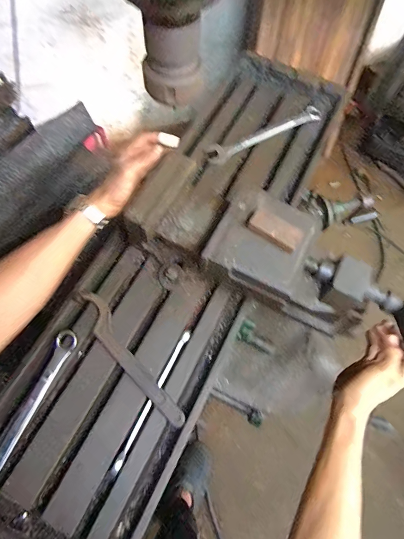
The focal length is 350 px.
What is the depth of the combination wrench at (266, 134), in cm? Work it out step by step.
Edge pixels: (207, 159), (320, 112)
Real size parallel to the image plane ≈ 25.3 cm
Size in the image = √((320 − 207)² + (159 − 112)²) = 122 px
Depth = focal length × real size ÷ size in the image = 350 × 25.3 ÷ 122 = 72.6 cm
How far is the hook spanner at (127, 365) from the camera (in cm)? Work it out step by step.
Edge pixels: (80, 291), (176, 428)
Real size parallel to the image plane ≈ 25.3 cm
Size in the image = √((176 − 80)² + (428 − 291)²) = 167 px
Depth = focal length × real size ÷ size in the image = 350 × 25.3 ÷ 167 = 53.0 cm
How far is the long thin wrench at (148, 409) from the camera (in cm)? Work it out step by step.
Edge pixels: (188, 330), (110, 477)
Real size parallel to the image plane ≈ 24.0 cm
Size in the image = √((188 − 110)² + (477 − 330)²) = 166 px
Depth = focal length × real size ÷ size in the image = 350 × 24.0 ÷ 166 = 50.6 cm
